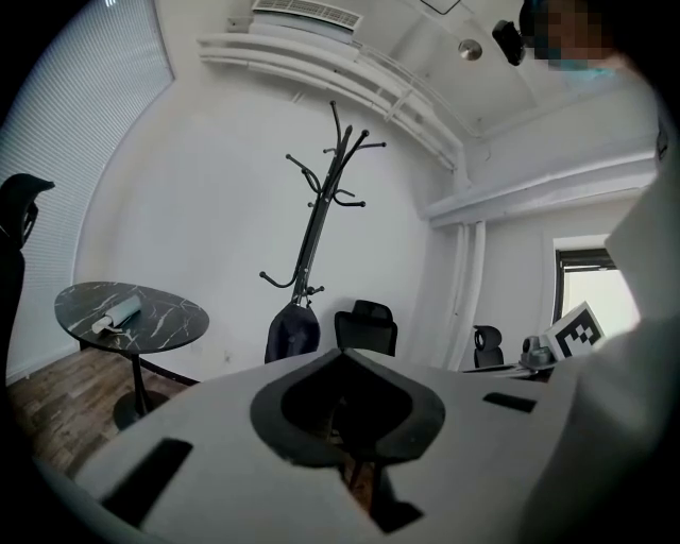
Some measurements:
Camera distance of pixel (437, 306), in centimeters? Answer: Pixel (437, 306) sits about 147.0 cm away.
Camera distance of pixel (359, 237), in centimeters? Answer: Pixel (359, 237) sits about 128.4 cm away.
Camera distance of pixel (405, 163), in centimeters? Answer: Pixel (405, 163) sits about 148.8 cm away.
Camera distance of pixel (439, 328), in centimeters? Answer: Pixel (439, 328) sits about 130.1 cm away.
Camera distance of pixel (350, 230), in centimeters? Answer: Pixel (350, 230) sits about 125.5 cm away.
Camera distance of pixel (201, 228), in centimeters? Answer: Pixel (201, 228) sits about 87.8 cm away.
